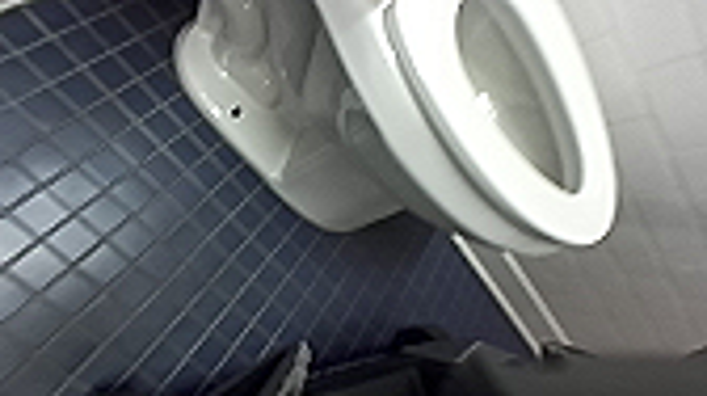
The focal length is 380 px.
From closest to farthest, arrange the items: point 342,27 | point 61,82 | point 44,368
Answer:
point 342,27
point 44,368
point 61,82

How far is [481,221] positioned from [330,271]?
0.415 m

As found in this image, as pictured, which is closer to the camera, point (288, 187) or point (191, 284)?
point (191, 284)

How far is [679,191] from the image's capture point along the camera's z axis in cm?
67.9

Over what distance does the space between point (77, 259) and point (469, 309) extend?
2.899ft

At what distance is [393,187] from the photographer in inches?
17.72

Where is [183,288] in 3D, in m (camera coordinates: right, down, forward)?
(-0.264, 0.128, 0.602)

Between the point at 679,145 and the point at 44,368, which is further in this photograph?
the point at 679,145

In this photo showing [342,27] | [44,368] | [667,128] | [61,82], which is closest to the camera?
[342,27]

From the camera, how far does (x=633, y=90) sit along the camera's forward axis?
620mm

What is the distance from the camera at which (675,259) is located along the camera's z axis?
764 millimetres

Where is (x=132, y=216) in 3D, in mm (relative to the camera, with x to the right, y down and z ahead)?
(-333, 13, 581)

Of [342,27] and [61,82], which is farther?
[61,82]

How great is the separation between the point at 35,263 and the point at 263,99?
426mm

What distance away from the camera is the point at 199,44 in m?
0.655

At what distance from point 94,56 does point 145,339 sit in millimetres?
447

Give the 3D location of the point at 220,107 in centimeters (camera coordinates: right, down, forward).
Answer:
(-22.3, -17.8, 65.9)

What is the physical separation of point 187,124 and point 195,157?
0.062m

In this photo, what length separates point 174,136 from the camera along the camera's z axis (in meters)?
0.642

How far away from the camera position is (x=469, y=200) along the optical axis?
402 millimetres

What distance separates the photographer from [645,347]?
0.967m

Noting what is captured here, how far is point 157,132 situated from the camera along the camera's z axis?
0.628 meters

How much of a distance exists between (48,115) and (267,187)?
0.346 meters
